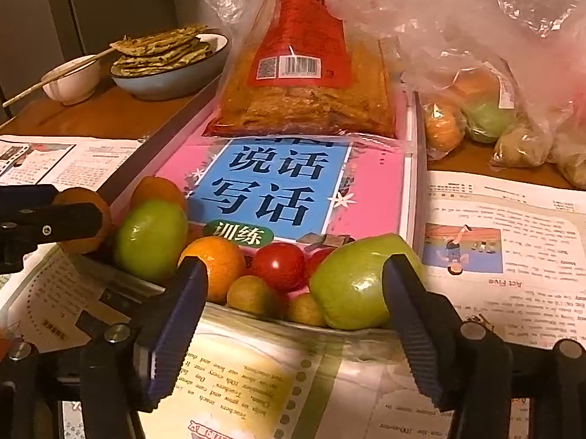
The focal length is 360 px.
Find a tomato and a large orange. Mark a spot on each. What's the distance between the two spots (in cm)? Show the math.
Tomato: at (277, 265), depth ≈ 18.3 cm
Large orange: at (152, 186), depth ≈ 22.2 cm
Gap in the image plane ≈ 9.5 cm
Depth gap = 22.2 - 18.3 = 3.9 cm
Total distance = √(gap in the image plane² + depth gap²) = √(9.5² + 3.9²) = 10.3 cm
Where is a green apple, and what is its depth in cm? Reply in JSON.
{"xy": [152, 236], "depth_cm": 18.3}
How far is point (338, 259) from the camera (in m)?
0.146
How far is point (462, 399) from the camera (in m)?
0.052
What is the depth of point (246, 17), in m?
0.458
